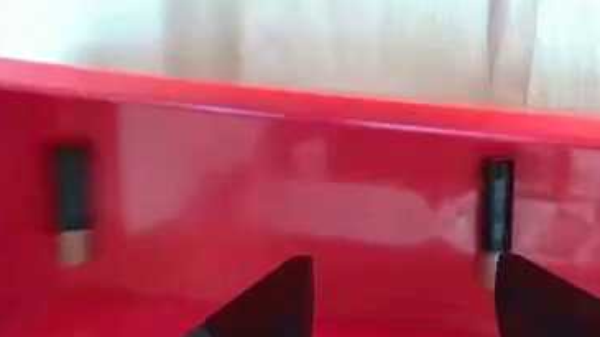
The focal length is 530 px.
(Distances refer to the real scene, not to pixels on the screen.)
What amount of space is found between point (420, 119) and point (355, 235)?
9.0 centimetres

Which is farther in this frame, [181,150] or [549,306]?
[181,150]

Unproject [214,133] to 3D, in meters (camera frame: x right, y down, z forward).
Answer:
(-0.029, -0.012, 0.190)

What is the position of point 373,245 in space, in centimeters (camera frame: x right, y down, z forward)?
(2.7, 2.7, 18.7)

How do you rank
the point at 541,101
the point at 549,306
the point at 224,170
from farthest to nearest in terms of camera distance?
the point at 224,170 > the point at 541,101 > the point at 549,306

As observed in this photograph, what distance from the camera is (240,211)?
0.194m

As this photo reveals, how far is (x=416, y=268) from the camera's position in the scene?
18.6 centimetres

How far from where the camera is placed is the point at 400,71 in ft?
0.573

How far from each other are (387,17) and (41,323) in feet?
0.514

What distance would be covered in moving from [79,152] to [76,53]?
0.034 m

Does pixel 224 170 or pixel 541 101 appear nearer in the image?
pixel 541 101

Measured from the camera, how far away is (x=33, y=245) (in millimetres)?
197

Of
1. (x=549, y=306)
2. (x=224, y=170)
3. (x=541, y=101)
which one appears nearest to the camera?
(x=549, y=306)

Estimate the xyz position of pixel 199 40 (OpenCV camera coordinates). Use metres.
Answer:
(-0.033, -0.043, 0.186)

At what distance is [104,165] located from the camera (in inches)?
7.88

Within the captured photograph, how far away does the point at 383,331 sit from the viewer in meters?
0.189

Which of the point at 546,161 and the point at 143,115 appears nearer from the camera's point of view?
the point at 546,161

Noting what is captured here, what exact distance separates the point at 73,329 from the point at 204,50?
0.347 ft

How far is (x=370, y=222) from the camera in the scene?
18.5 centimetres

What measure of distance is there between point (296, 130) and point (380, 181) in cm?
3.3

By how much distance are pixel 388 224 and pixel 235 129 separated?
6.2 cm

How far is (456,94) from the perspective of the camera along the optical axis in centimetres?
17.2

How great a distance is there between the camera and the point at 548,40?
163 mm
